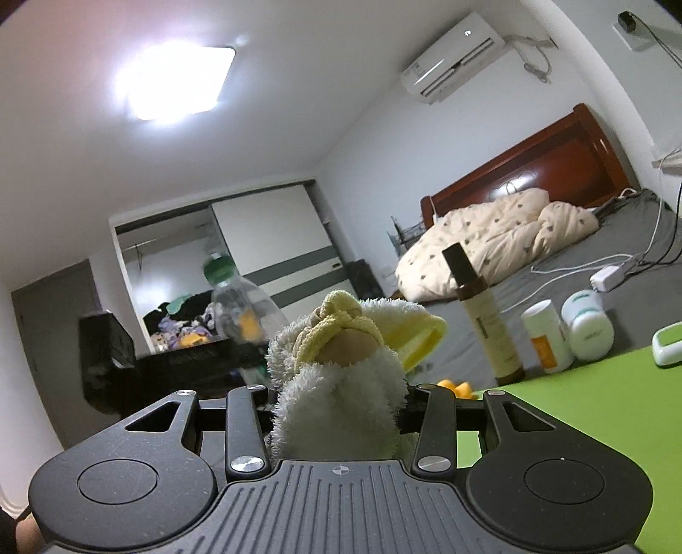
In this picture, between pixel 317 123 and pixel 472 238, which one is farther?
pixel 317 123

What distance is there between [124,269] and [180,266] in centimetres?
69.2

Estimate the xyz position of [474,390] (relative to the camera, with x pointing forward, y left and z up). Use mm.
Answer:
(427, -198, -141)

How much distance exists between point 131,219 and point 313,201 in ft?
6.12

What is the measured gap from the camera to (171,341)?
2.28m

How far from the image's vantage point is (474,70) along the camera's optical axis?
66.97 inches

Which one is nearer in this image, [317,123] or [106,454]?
[106,454]

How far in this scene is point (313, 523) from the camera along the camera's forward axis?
0.135 feet

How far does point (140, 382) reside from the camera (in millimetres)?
210

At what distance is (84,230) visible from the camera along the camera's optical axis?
6.317 ft

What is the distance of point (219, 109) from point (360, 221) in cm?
174.9

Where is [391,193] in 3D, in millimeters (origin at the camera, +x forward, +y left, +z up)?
(2679, -452, 881)

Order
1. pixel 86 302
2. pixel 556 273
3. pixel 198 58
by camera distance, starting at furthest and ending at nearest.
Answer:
pixel 86 302
pixel 198 58
pixel 556 273

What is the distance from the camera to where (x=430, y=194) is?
2398mm

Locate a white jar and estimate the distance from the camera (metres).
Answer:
(588, 319), 0.290 metres

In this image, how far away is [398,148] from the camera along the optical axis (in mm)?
2458

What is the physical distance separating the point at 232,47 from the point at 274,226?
181.2cm

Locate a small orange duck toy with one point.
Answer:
(456, 388)

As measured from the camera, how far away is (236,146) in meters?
2.22

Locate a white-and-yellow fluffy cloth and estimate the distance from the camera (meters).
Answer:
[341, 375], 0.091 meters
